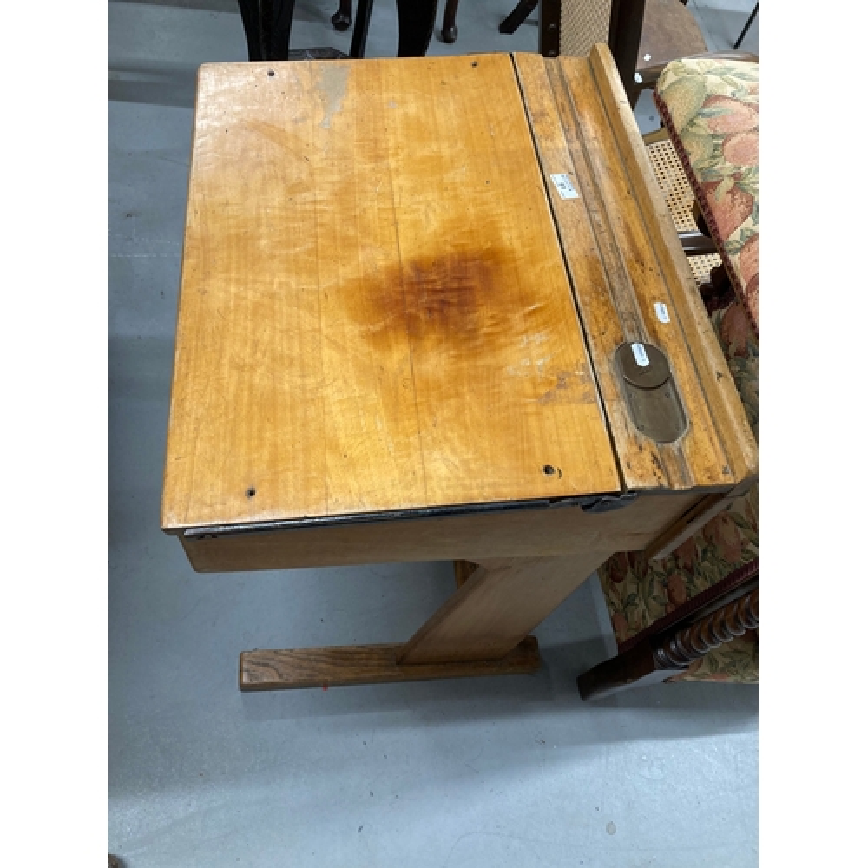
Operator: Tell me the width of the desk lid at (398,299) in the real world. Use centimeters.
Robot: 60.9 centimeters.
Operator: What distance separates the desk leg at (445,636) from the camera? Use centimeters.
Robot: 156.6 centimeters.
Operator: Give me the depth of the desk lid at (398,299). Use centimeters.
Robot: 117.9 centimeters.
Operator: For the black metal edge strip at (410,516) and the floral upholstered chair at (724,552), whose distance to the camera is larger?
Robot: The floral upholstered chair.
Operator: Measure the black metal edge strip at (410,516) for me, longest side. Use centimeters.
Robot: 41.6 centimeters.
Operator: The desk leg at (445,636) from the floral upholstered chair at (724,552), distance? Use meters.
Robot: 0.389 meters.
